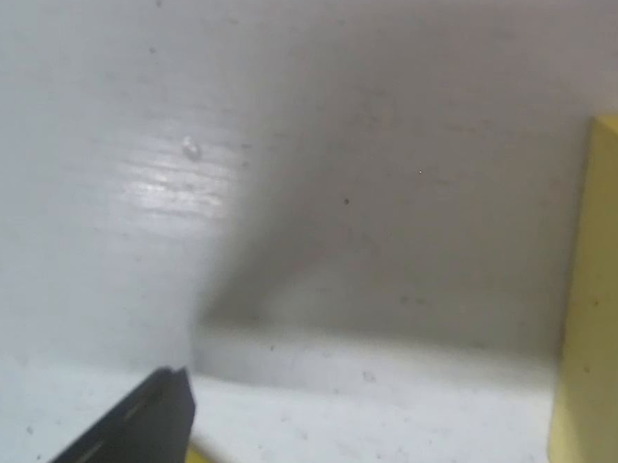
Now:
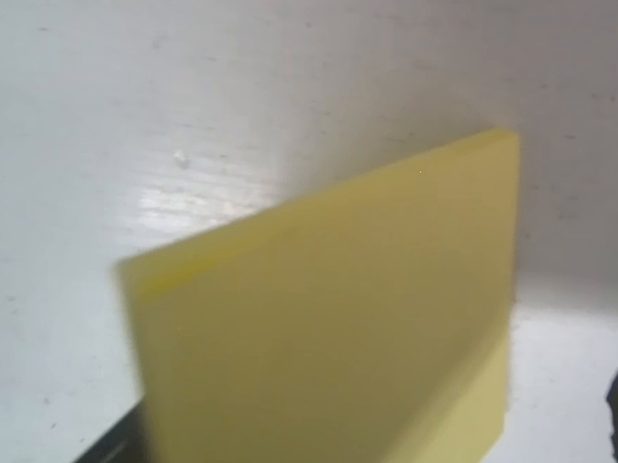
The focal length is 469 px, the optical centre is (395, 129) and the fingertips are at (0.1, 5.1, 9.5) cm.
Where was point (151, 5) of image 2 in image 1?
out of view
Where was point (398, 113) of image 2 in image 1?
[471, 95]
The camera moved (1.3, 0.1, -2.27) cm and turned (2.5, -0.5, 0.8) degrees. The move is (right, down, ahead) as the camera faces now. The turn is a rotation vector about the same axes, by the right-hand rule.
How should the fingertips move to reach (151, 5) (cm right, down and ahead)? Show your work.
Match in image 1: out of view, so can't triangulate
Depth by eye ≈ 9.8 cm
Right of the camera ≈ -5.1 cm
Down from the camera ≈ -2.4 cm
From the fingertips = (right, down, depth) - fingertips = (-5.1, -2.4, 9.8) - (0.1, 5.1, 9.5) = (-5.2, -7.5, 0.3) cm
Between the fingers? no
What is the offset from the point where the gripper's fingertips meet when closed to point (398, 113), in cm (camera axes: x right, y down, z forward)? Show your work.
Match in image 1: (471, 95)
Lens distortion: small
Without the rotation = (471, 95) rotated by (-2.5, 0.5, -0.8) degrees = (475, 114)
Disparity in x = 475 - 398 = 77 px
Pixels from centre = 475 - 395 = 80 px
Depth = (focal length × move right - pixels from centre × move ahead) / disparity = (469 × 1.3 - 80 × (-2.27)) / 77 = (609.7 - (-181.6)) / 77 = 791.3 / 77 = 10.3 cm
Right of the camera = (x - centre x) × depth / focal length = (398 - 395) × 10.3 / 469 = 0.1 cm
Down from the camera = (y - centre y) × depth / focal length = (113 - 129) × 10.3 / 469 = -0.4 cm
From the fingertips = (right, down, depth) - fingertips = (0.1, -0.4, 10.3) - (0.1, 5.1, 9.5) = (0.0, -5.5, 0.8) cm
Between the fingers? no
